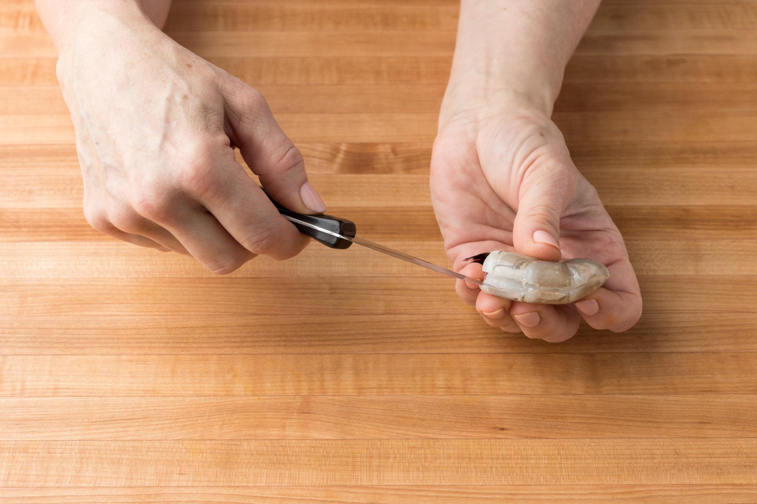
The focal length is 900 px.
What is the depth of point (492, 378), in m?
0.484
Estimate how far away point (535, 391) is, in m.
0.481
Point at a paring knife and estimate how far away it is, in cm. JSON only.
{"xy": [347, 237], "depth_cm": 45.8}
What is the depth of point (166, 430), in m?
0.464
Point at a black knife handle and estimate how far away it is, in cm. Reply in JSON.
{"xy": [323, 224], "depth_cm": 45.8}
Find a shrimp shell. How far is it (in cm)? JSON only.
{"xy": [540, 278], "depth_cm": 45.8}
